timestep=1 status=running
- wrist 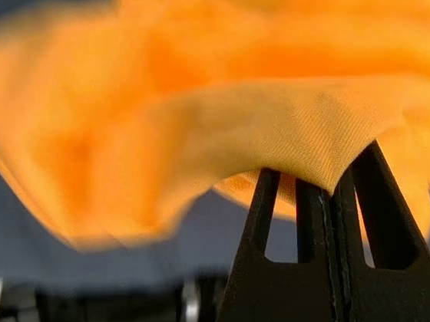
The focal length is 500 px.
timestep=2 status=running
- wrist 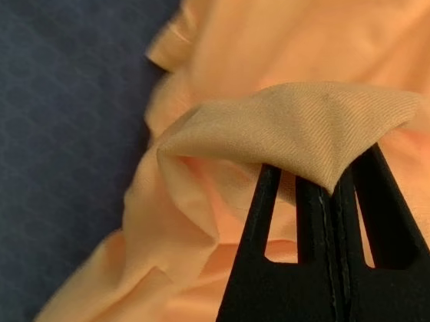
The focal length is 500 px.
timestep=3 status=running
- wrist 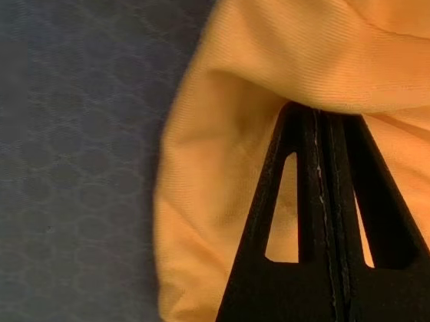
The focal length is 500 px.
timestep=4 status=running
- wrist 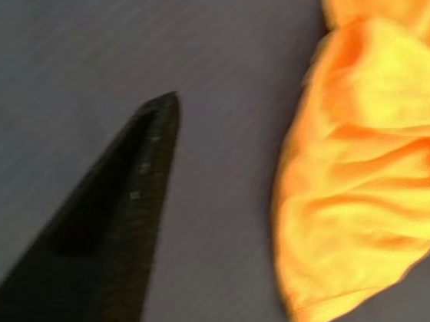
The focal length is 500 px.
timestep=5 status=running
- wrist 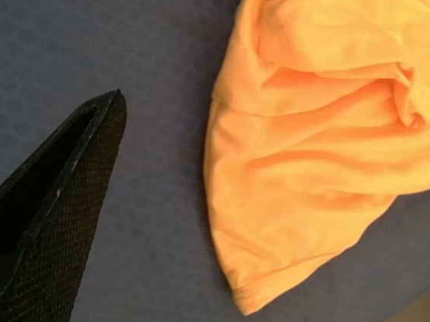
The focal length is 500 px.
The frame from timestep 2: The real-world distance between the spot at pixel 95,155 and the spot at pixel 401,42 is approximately five inches.
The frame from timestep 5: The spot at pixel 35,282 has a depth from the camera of three inches.
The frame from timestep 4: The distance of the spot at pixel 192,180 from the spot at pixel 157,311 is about three inches.
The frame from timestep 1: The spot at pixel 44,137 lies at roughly seven inches from the camera.
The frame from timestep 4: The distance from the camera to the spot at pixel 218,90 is ten inches.
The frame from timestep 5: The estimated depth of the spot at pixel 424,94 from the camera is eleven inches.
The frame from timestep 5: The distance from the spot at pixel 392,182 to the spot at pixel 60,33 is eight inches.
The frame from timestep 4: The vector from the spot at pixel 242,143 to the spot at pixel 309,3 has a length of four inches.
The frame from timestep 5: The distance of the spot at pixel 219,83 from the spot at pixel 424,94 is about five inches.
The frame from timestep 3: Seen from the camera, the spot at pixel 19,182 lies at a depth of five inches.
